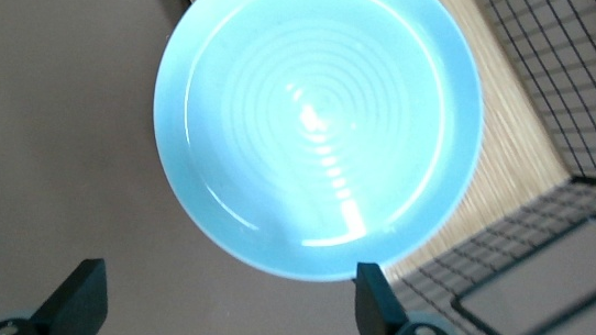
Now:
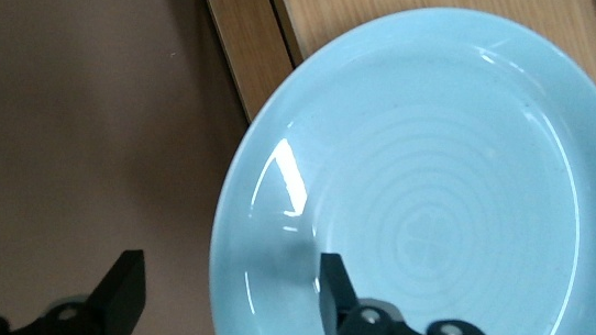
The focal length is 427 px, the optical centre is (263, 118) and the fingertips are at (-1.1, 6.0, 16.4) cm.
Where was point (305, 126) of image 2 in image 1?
[212, 47]
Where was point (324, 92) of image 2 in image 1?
[222, 19]
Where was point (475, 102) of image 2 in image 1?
[340, 12]
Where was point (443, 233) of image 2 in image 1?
[329, 105]
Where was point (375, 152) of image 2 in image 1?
[268, 56]
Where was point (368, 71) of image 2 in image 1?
[251, 1]
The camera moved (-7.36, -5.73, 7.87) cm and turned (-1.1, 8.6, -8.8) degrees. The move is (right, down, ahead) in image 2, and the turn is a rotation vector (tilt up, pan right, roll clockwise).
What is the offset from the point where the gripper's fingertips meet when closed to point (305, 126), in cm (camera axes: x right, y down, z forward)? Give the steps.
Match in image 1: (212, 47)
Lens distortion: small
Corrected for the turn = (212, 47) rotated by (1.1, -8.6, 8.8) degrees = (158, 24)
Parallax in x = 158 - 305 = -147 px
Pixels from centre = 158 - 263 = -105 px
Depth = (focal length * move right - pixels from centre * move ahead) / parallax = (427 * (-7.36) - (-105) * 7.87) / (-147) = (-3142.72 - (-826.35)) / (-147) = -2316.37 / (-147) = 15.8 cm
Right of the camera = (x - centre x) * depth / focal length = (305 - 263) * 15.8 / 427 = 1.6 cm
Down from the camera = (y - centre y) * depth / focal length = (126 - 118) * 15.8 / 427 = 0.3 cm
Offset = (right, down, depth) - fingertips = (1.6, 0.3, 15.8) - (-1.1, 6.0, 16.4) = (2.7, -5.7, -0.6) cm
Is that point where the fingertips would close? no
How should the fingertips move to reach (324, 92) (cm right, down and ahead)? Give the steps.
Match in image 1: (222, 19)
Lens distortion: small
Corrected for the turn = (222, 19) rotated by (1.1, -8.6, 8.8) degrees = (173, -2)
Parallax in x = 173 - 324 = -151 px
Pixels from centre = 173 - 263 = -90 px
Depth = (focal length * move right - pixels from centre * move ahead) / parallax = (427 * (-7.36) - (-90) * 7.87) / (-151) = (-3142.72 - (-708.3)) / (-151) = -2434.42 / (-151) = 16.1 cm
Right of the camera = (x - centre x) * depth / focal length = (324 - 263) * 16.1 / 427 = 2.3 cm
Down from the camera = (y - centre y) * depth / focal length = (92 - 118) * 16.1 / 427 = -1.0 cm
Offset = (right, down, depth) - fingertips = (2.3, -1.0, 16.1) - (-1.1, 6.0, 16.4) = (3.4, -7.0, -0.3) cm
Is that point where the fingertips would close? no
